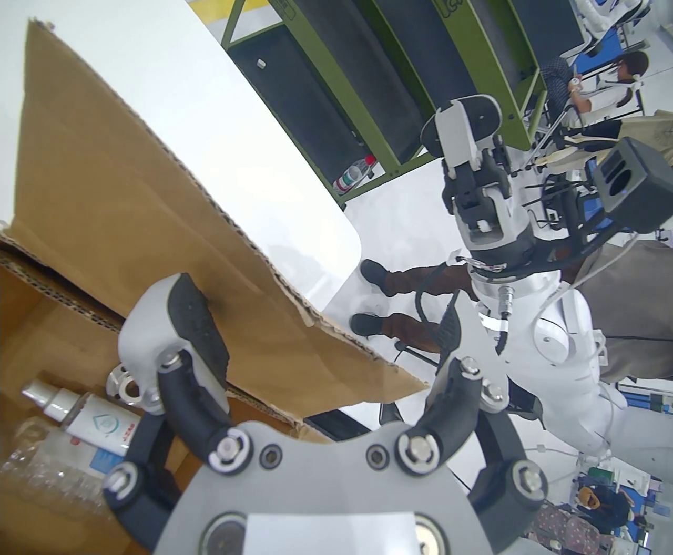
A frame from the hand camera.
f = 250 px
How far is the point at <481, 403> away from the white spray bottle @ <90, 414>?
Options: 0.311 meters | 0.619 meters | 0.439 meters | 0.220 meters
0.311 meters
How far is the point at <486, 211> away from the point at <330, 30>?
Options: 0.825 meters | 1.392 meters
0.825 meters
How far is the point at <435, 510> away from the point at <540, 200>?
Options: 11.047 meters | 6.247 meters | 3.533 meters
3.533 meters
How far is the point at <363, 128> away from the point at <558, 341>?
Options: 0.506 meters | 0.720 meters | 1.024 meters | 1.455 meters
0.720 meters
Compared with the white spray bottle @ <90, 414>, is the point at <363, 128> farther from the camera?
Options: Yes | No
Yes
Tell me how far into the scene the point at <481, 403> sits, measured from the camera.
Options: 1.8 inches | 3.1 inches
3.1 inches
